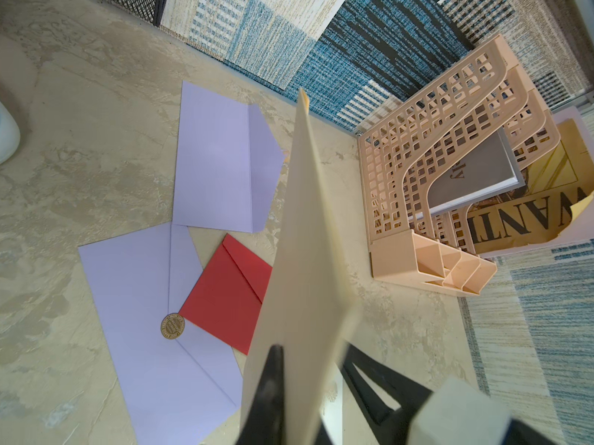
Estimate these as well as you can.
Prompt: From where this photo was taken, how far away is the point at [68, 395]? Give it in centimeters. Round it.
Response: 21

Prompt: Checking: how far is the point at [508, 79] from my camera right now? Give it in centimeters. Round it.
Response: 44

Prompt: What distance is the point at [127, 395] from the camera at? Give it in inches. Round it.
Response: 9

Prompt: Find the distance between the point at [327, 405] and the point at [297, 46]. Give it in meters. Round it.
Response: 0.49

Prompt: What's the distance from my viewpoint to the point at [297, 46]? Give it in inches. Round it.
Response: 17

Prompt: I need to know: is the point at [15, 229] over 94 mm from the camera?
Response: Yes.

